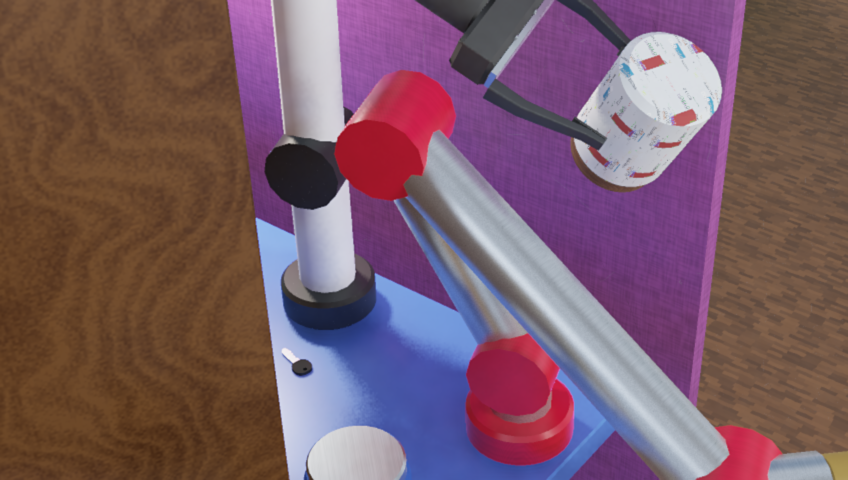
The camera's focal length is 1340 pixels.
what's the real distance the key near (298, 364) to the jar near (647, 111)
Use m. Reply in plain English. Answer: My estimate is 0.43 m.
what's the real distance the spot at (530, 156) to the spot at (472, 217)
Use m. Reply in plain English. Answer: My estimate is 0.32 m.
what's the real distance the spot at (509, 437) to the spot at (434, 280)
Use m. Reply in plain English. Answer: My estimate is 0.39 m.
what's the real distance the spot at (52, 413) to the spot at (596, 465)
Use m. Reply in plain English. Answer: My estimate is 0.79 m.
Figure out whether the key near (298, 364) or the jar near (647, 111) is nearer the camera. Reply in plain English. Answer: The jar, by the look of it.
